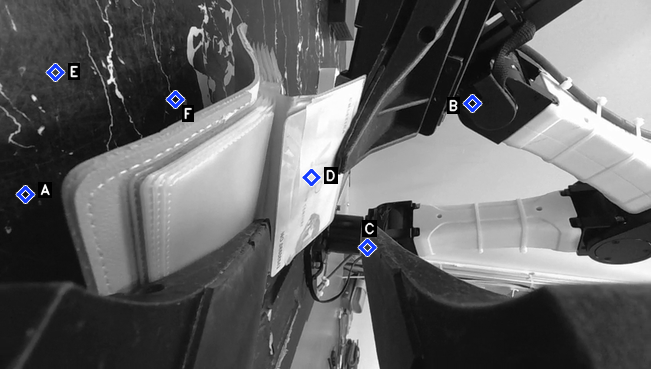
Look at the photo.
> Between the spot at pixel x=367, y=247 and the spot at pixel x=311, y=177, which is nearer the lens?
The spot at pixel x=367, y=247 is closer.
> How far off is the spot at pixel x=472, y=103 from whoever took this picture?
10.6 inches from the camera.
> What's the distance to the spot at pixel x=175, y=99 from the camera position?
Roughly 6.2 inches from the viewpoint.
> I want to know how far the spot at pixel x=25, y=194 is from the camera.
That's 3.7 inches.
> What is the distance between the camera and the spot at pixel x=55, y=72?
I'd estimate 3.9 inches.
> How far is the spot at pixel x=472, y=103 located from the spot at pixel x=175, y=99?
That's roughly 8.9 inches.
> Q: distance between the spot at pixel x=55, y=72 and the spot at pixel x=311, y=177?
3.8 inches
